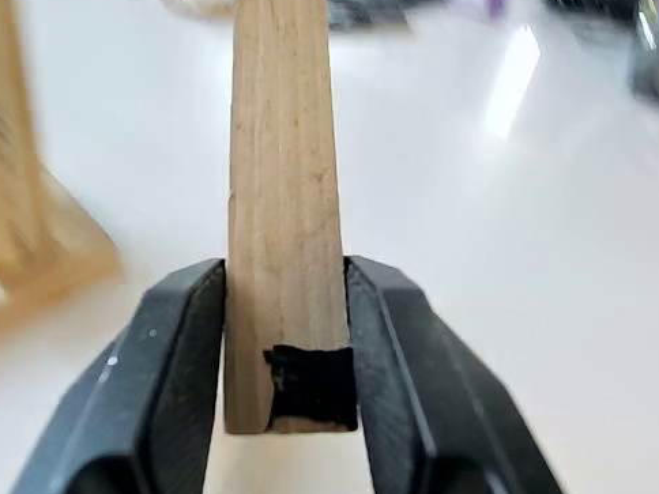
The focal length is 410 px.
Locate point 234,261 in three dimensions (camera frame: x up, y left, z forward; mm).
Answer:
(-4, 23, 97)

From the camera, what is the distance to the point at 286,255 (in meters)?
0.098

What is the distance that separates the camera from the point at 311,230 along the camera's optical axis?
0.331ft

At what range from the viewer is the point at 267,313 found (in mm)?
93

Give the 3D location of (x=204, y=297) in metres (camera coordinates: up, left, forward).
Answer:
(-0.010, 0.024, 0.079)

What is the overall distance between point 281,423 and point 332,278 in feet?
0.108

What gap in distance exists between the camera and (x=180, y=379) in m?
0.064

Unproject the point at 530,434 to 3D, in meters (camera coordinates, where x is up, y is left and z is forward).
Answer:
(-0.026, -0.027, 0.059)

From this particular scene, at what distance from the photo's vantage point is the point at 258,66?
0.118 metres

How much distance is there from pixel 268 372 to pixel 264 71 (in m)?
0.083

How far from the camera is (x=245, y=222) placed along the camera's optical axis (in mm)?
101

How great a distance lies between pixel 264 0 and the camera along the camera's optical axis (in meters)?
0.123

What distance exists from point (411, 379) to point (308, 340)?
0.113ft

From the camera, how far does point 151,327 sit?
2.60 inches

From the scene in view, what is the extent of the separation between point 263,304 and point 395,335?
0.123 feet

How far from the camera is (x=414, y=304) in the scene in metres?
0.073

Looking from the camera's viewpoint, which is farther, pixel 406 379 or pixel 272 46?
pixel 272 46

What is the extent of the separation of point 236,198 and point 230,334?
3.4cm

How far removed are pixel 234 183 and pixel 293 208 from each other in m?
0.017

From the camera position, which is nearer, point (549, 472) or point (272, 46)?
point (549, 472)
